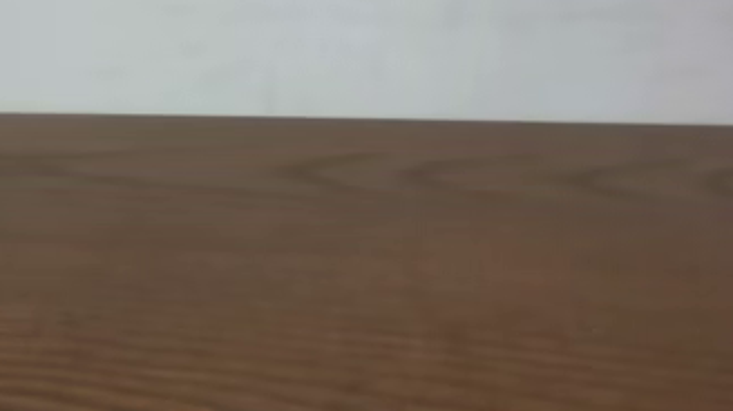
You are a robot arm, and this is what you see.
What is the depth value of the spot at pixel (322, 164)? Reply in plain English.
Depth: 54.3 cm.
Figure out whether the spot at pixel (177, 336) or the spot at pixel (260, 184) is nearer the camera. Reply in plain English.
Going with the spot at pixel (177, 336).
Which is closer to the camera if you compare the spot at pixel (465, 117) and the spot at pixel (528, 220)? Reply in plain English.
The spot at pixel (528, 220) is closest.
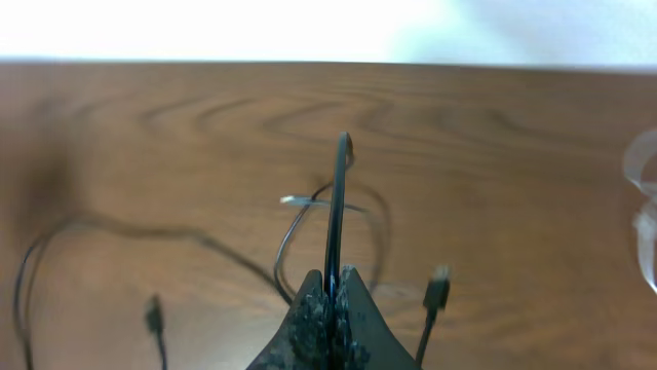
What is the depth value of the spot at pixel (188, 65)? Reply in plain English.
Depth: 51.9 cm.
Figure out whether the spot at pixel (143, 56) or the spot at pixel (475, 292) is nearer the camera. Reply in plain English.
Going with the spot at pixel (475, 292).
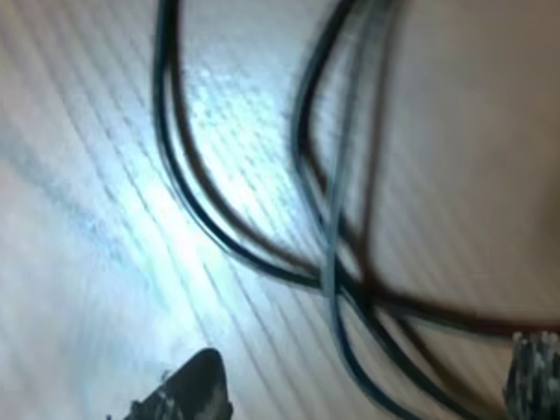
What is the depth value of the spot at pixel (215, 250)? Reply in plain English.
Depth: 20.5 cm.
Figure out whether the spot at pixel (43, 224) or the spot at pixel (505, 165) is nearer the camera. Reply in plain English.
Going with the spot at pixel (505, 165).
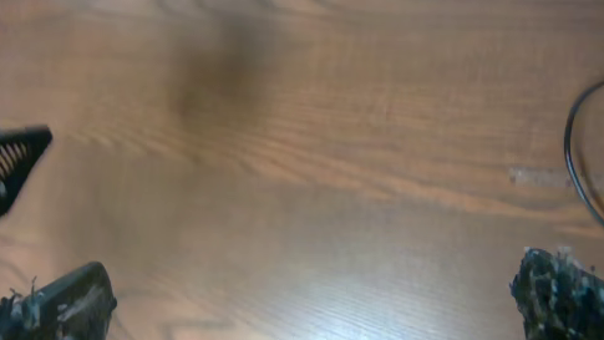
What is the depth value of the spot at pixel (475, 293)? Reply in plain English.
Depth: 38.1 cm.
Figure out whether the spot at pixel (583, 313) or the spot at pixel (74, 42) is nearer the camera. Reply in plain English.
Going with the spot at pixel (583, 313).
